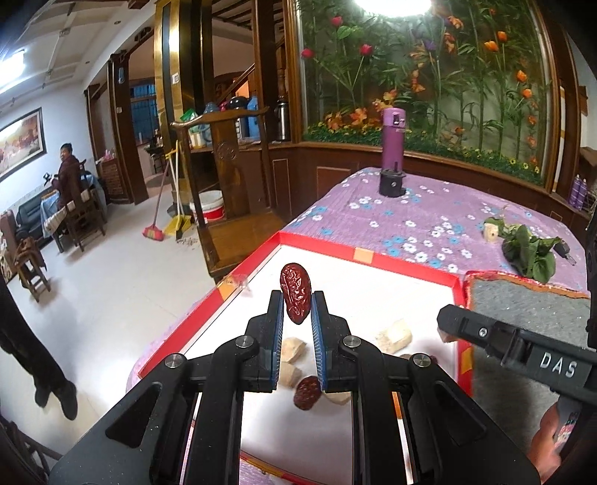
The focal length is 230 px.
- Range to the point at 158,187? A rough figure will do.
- 343 centimeters
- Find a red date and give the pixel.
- 296,299
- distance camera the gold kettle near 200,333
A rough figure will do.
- I don't see the gold kettle anywhere in the frame.
